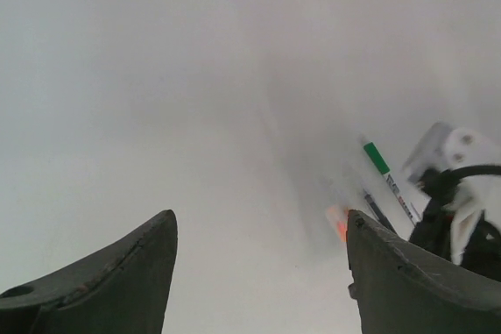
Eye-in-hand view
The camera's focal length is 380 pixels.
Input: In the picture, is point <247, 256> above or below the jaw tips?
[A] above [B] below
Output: B
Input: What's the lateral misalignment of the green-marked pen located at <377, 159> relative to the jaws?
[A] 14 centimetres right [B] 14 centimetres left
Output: A
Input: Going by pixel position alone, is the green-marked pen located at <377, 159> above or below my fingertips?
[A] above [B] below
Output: A
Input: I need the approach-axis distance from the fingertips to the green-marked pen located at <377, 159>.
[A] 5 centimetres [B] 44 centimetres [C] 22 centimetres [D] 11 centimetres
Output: C
